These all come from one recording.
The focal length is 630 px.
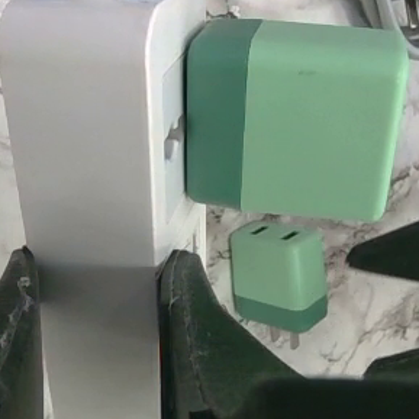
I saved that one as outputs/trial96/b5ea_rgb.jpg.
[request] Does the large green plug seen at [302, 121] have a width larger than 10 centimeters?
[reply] No.
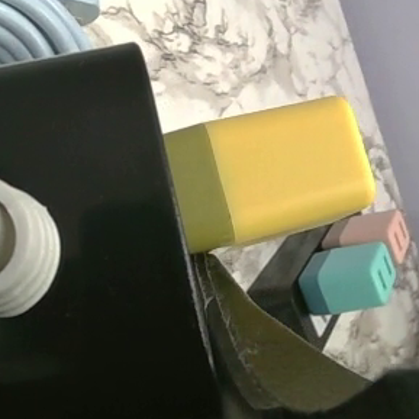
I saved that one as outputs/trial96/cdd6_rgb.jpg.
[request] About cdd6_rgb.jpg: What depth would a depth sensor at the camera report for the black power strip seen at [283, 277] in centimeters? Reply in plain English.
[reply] It's roughly 38.3 centimeters from the lens.
